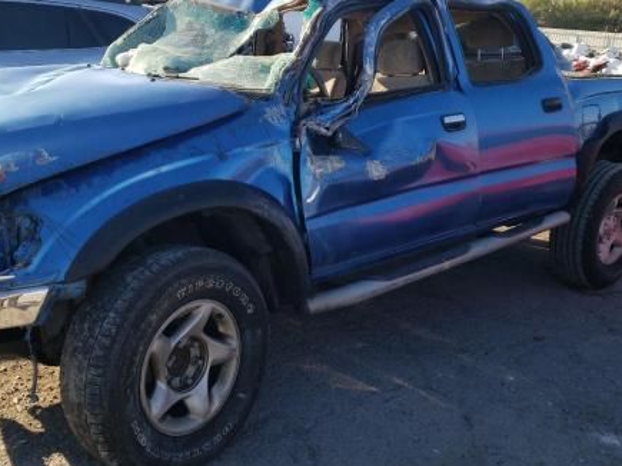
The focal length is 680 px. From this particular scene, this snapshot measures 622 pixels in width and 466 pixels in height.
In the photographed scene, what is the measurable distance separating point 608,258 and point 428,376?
6.90 ft

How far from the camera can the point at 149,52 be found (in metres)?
3.65

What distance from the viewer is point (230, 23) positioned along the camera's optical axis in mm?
3446

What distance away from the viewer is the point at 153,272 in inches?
97.6

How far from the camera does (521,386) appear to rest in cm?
364

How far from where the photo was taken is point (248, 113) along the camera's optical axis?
2901 mm

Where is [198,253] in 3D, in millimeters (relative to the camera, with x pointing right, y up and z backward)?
(-440, -80, -2632)

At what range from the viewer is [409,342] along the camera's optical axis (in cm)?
403

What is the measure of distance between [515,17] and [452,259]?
174 cm

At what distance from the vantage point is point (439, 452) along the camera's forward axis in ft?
9.94

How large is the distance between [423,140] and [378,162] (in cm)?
35

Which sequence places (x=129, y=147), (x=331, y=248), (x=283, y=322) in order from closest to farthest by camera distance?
(x=129, y=147) < (x=331, y=248) < (x=283, y=322)

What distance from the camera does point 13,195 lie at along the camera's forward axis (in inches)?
96.2

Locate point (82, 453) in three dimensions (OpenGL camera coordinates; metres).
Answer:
(-0.95, -0.92, -2.81)

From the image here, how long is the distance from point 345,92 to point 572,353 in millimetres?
2002

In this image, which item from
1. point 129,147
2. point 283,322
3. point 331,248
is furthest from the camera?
point 283,322

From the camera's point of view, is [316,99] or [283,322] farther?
[283,322]

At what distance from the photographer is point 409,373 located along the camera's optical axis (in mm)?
3669

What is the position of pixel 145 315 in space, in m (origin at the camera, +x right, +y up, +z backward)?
(-0.60, -0.30, -2.44)

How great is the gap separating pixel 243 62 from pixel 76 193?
1.14 metres

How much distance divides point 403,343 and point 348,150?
1.36 m

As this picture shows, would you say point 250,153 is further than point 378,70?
No

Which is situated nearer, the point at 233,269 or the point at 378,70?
the point at 233,269
